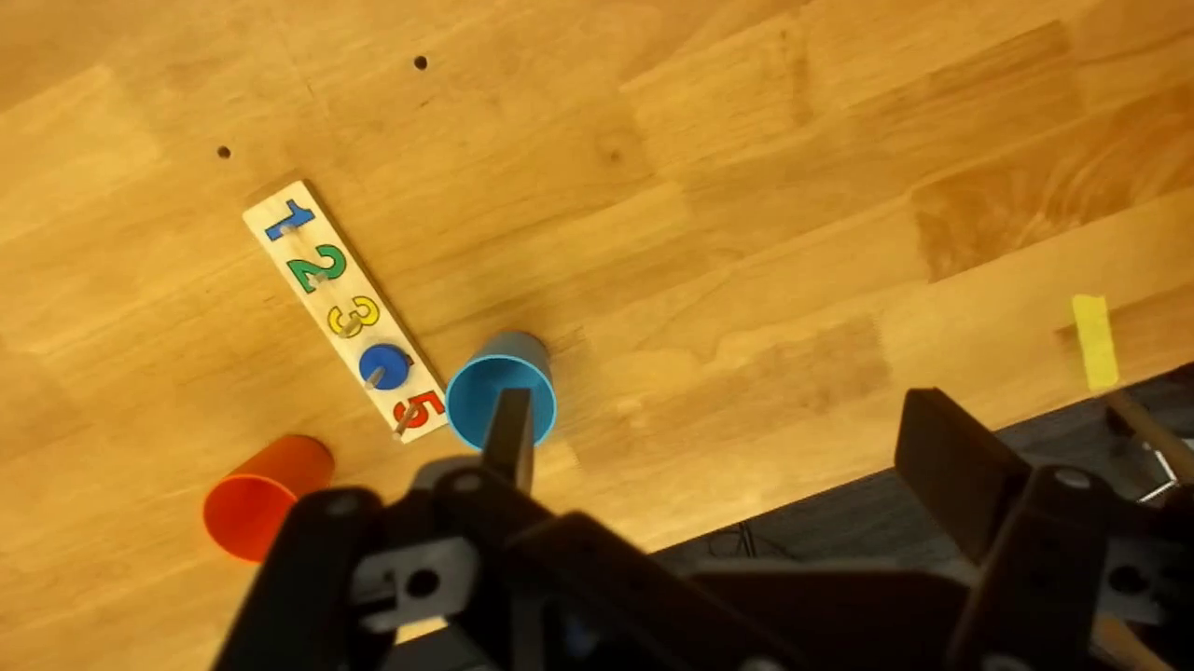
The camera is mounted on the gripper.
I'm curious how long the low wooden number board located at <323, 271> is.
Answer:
21.6 centimetres.
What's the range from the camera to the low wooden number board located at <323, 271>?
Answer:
52.1 centimetres.
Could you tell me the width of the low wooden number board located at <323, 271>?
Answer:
5.5 centimetres.
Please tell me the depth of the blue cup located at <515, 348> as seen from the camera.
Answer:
49.9 centimetres.
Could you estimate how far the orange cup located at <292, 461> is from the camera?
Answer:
53.2 centimetres.
